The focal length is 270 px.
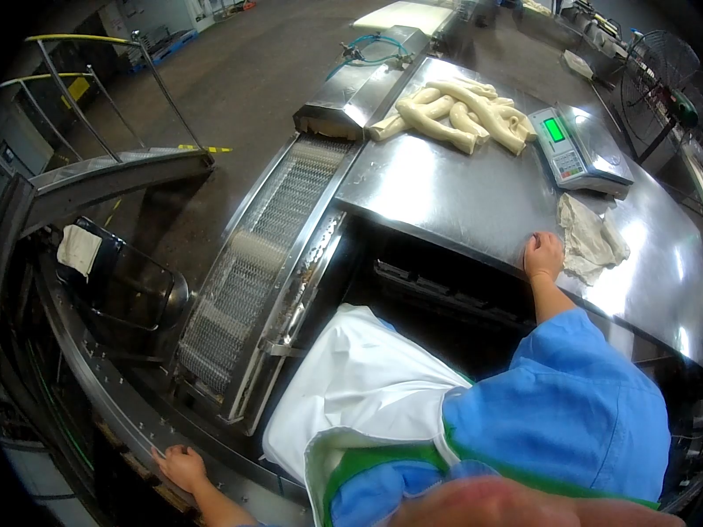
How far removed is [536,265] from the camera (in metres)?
0.452

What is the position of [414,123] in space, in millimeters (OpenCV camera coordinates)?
(152, -350, 597)

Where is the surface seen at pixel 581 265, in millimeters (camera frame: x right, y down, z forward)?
(551, 4, 472)

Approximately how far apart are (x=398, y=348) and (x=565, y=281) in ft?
1.367

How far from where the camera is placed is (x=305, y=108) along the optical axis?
0.596 meters

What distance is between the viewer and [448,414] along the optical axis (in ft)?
0.840

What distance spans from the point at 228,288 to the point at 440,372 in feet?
1.563

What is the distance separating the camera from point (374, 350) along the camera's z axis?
1.797 ft

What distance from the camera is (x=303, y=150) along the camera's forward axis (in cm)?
66.2

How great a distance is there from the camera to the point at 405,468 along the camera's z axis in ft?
0.655

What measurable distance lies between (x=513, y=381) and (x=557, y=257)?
38.2 cm

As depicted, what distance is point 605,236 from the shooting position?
1.563ft

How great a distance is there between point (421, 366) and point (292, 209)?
438 millimetres

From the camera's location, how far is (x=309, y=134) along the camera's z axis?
66.9cm

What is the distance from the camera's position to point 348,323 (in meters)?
0.625

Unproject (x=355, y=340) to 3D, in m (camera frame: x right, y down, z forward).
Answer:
(0.007, 0.171, 0.581)
